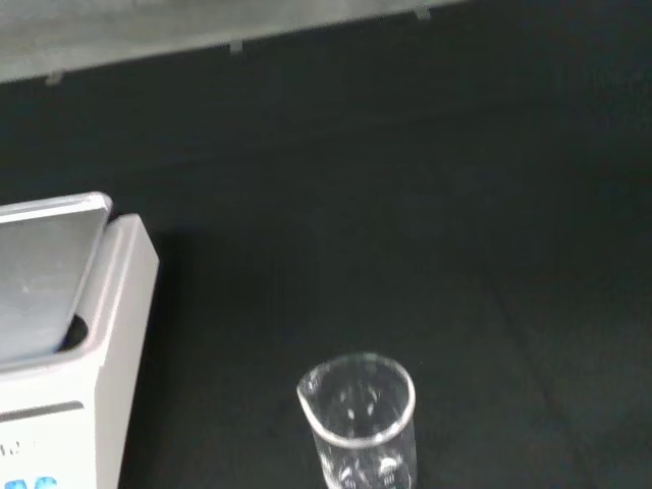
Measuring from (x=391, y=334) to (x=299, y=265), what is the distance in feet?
0.348

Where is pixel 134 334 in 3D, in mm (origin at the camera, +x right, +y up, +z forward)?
(-131, -61, 424)

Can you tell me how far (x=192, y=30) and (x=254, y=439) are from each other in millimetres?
1000

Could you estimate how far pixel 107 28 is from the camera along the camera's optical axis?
1160mm

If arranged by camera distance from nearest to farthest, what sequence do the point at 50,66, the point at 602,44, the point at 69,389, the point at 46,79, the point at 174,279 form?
1. the point at 69,389
2. the point at 174,279
3. the point at 602,44
4. the point at 46,79
5. the point at 50,66

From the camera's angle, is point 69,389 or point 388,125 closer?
point 69,389

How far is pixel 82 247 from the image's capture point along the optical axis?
0.426 metres

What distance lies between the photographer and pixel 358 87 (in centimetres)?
72.8

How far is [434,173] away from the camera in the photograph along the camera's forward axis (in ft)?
1.866

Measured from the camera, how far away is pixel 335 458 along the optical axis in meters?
0.294

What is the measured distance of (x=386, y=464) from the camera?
296 mm

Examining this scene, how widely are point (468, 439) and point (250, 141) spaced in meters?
0.411

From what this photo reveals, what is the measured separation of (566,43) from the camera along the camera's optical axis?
0.746 meters

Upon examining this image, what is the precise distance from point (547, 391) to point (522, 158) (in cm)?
26.1

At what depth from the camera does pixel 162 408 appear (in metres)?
0.402

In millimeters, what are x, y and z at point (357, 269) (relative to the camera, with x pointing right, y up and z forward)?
(22, -19, 481)

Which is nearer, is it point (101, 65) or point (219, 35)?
point (101, 65)
